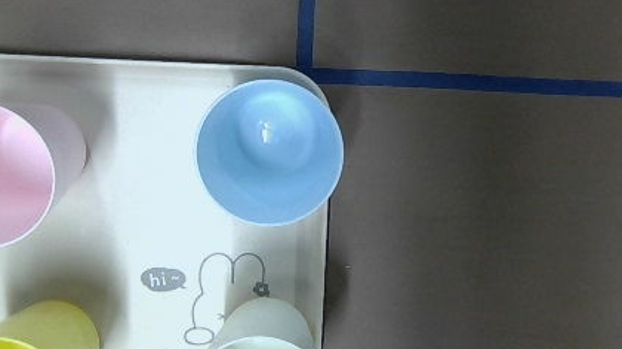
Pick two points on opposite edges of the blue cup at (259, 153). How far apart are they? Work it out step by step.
True size ≈ 7.7 cm
Edges: (196, 153), (342, 153)
Apparent size = 342 - 196 = 146 px
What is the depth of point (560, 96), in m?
0.442
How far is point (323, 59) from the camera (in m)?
0.434
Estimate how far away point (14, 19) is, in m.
0.422
